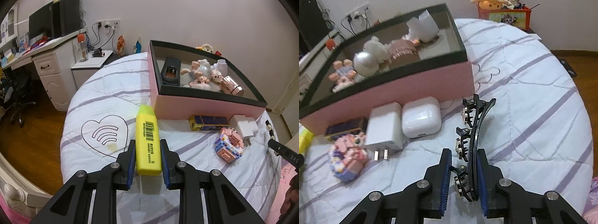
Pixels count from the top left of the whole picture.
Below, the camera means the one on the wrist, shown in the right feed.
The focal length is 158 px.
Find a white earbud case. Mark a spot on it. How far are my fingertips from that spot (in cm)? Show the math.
Where the fingertips would meet: pixel (463, 158), depth ≈ 12.9 cm
White earbud case: pixel (422, 121), depth ≈ 15.1 cm
Ahead = object depth - fingertip depth = 15.1 - 12.9 = 2.2 cm
Right of the fingertips ≈ -4.1 cm
Down from the fingertips ≈ -3.0 cm
Distance = √(ahead² + right² + down²) = √(2.2² + (-4.1)² + (-3.0)²) = 5.5 cm
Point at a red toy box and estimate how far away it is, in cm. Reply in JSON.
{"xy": [505, 15], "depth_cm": 81.8}
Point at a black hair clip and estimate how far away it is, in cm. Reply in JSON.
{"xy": [474, 134], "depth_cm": 12.0}
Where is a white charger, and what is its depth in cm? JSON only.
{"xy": [385, 129], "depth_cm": 14.9}
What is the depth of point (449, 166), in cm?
9.9
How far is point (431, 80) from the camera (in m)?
0.157
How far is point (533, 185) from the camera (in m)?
0.112
